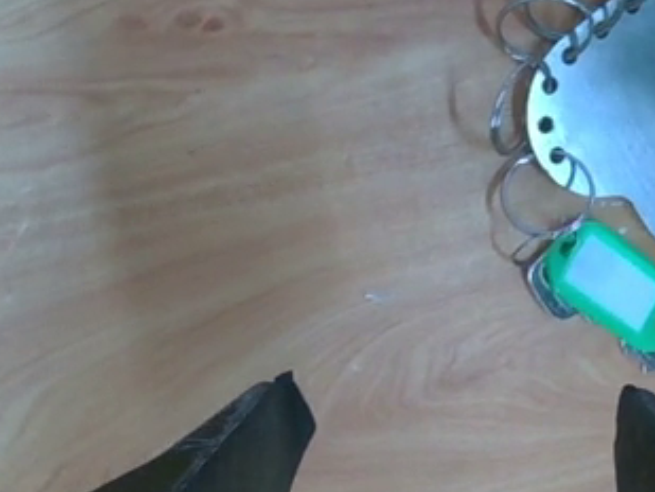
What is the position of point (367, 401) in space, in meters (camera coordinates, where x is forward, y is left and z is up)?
(0.234, -0.011, -0.040)

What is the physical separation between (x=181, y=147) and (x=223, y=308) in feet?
0.128

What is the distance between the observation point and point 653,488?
108 mm

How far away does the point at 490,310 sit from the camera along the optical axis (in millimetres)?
235

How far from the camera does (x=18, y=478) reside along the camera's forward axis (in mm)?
222

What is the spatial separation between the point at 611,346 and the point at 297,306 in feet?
0.288

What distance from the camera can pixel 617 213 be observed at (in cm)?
23.7

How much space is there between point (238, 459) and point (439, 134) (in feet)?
0.426

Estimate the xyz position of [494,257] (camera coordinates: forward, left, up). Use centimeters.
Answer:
(23.3, -4.3, -0.3)

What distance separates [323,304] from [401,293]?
0.065 feet

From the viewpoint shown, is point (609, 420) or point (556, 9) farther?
point (609, 420)

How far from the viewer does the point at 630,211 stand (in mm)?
237

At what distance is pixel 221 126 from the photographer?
0.214 metres

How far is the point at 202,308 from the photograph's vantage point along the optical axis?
22.2 centimetres

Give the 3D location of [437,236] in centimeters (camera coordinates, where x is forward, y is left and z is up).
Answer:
(22.9, -2.8, 0.2)

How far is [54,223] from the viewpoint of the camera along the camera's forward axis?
0.697 ft

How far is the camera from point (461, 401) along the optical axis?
239 millimetres

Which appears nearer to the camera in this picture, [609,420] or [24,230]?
[24,230]

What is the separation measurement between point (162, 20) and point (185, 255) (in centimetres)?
5.2
